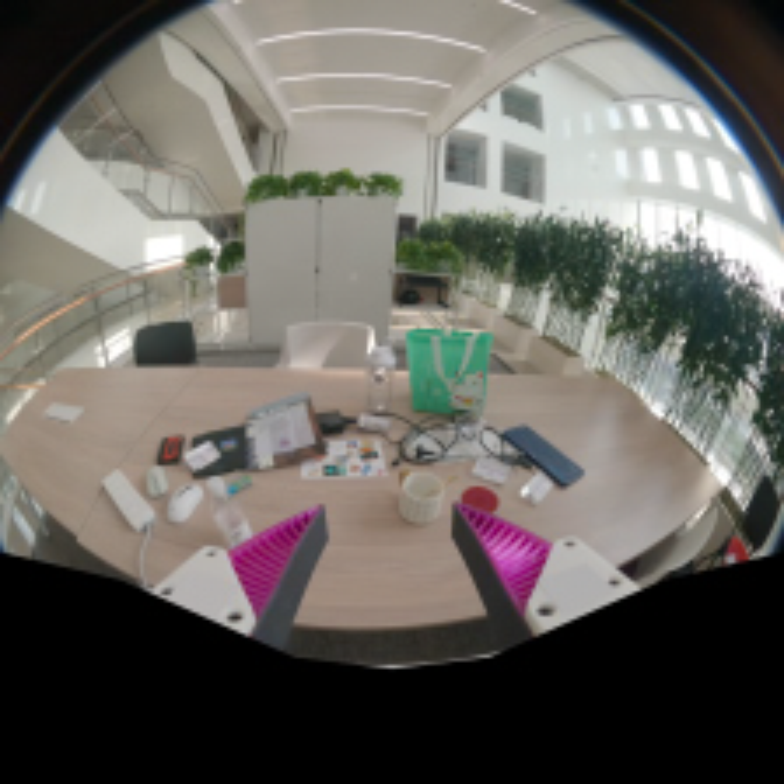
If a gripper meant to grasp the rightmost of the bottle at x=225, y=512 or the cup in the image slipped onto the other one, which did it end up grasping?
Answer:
the bottle
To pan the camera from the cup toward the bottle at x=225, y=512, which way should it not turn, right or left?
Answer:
right
